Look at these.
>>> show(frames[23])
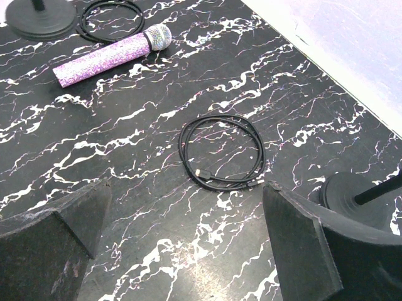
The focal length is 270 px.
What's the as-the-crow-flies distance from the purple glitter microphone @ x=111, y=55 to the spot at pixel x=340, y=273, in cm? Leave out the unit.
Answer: 53.1
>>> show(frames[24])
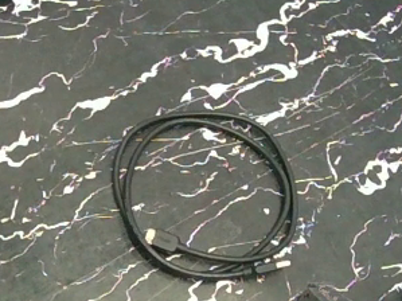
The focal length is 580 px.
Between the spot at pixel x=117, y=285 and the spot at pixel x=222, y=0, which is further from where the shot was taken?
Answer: spot at pixel x=222, y=0
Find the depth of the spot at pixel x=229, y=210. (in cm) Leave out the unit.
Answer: 47.9
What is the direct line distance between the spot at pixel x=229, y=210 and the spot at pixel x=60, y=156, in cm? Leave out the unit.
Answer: 14.3
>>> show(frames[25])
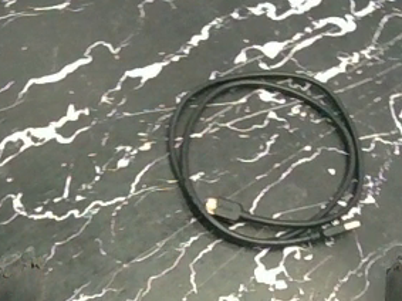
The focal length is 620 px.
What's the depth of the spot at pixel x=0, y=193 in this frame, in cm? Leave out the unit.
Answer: 45.0
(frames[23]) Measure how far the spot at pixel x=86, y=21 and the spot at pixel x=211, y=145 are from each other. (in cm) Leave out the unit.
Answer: 40.0
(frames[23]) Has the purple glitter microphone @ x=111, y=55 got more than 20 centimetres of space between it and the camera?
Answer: yes
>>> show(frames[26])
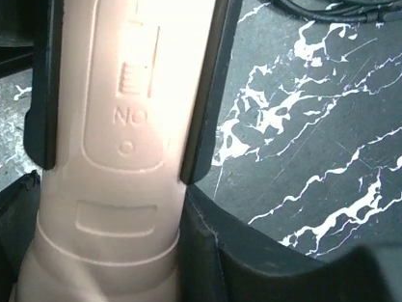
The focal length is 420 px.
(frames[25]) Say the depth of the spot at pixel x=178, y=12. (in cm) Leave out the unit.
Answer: 54.2
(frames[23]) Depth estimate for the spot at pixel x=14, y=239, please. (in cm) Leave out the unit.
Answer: 7.1
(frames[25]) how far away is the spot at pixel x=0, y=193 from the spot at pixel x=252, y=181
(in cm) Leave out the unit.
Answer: 18.4
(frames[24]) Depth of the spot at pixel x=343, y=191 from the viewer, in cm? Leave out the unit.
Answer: 51.5
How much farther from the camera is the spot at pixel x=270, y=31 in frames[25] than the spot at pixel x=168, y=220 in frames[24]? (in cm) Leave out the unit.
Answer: 8.1
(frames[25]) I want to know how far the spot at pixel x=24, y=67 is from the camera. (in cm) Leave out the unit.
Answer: 50.2
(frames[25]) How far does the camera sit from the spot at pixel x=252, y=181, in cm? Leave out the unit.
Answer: 47.3
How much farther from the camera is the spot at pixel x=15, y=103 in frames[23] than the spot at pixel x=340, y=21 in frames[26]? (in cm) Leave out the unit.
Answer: 18.1
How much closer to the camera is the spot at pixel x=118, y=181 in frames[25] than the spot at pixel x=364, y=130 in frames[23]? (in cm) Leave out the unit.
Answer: 8.5
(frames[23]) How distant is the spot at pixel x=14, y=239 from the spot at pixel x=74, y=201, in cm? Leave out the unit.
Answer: 3.5
